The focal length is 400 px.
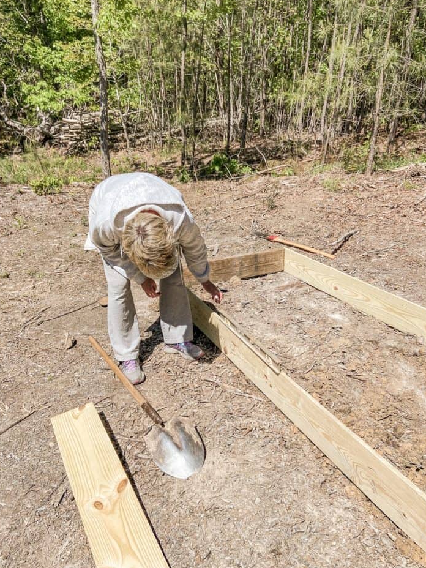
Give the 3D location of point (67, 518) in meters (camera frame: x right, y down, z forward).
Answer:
(-0.73, 1.18, 1.98)

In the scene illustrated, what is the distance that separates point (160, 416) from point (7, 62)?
16899 millimetres

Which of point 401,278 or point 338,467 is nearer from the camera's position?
point 338,467

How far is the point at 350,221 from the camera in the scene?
5.83m

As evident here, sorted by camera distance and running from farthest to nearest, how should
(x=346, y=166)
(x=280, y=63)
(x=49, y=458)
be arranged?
(x=280, y=63) > (x=346, y=166) > (x=49, y=458)

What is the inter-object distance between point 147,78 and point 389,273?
459 inches

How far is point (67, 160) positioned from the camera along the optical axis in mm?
11972

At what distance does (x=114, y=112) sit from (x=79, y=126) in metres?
1.75

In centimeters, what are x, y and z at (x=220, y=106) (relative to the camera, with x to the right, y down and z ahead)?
(27, -623, 1425)

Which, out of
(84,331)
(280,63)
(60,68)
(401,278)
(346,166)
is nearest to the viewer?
(84,331)

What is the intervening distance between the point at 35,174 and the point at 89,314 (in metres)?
7.18

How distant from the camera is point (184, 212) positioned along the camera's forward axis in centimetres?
231

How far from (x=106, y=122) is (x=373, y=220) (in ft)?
20.8

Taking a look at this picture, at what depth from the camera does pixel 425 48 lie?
11.6 meters

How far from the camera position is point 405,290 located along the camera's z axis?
159 inches

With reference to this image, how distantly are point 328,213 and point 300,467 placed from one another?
15.4ft

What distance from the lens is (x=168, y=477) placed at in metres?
2.22

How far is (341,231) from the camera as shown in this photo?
5554 millimetres

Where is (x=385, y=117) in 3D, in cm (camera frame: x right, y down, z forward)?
(350, -337, 815)

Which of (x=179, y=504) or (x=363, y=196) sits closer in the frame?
(x=179, y=504)

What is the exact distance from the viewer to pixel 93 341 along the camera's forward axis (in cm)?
326

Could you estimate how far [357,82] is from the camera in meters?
8.54

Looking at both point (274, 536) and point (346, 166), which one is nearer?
point (274, 536)
